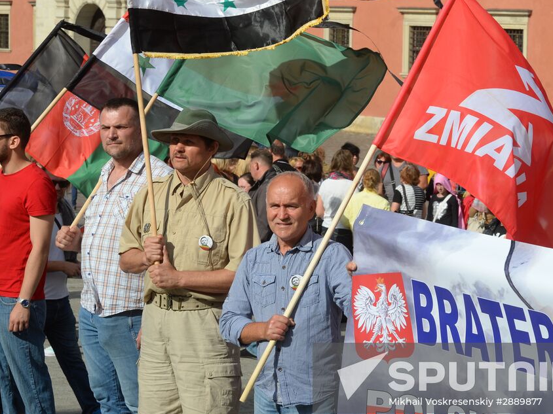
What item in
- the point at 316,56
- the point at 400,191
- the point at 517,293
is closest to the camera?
the point at 517,293

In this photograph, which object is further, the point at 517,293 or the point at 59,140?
the point at 59,140

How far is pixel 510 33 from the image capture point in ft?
104

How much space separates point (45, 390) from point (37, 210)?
87cm

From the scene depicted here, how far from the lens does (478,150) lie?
518 centimetres

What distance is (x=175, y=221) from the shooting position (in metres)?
5.31

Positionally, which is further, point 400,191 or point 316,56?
point 400,191

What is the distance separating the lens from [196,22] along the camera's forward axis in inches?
235

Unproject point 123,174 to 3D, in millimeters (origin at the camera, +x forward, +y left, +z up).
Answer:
(5863, 720, 154)

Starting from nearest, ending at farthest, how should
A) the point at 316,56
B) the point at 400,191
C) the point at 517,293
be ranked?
the point at 517,293 < the point at 316,56 < the point at 400,191

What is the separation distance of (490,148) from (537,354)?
3.94 feet

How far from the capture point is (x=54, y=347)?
7200 mm

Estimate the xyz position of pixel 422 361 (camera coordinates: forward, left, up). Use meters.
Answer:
(4.55, -0.53, -0.56)

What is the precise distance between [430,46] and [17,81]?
3.53 metres

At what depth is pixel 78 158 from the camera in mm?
7678

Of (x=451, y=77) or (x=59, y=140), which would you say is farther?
(x=59, y=140)

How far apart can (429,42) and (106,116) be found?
1547 mm

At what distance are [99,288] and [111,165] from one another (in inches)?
25.5

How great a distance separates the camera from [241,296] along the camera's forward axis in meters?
4.92

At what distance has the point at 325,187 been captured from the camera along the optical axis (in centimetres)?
1105

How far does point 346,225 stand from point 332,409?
5.65 m

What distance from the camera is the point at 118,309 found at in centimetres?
567

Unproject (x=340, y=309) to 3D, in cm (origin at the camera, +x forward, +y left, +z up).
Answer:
(486, -25, -40)
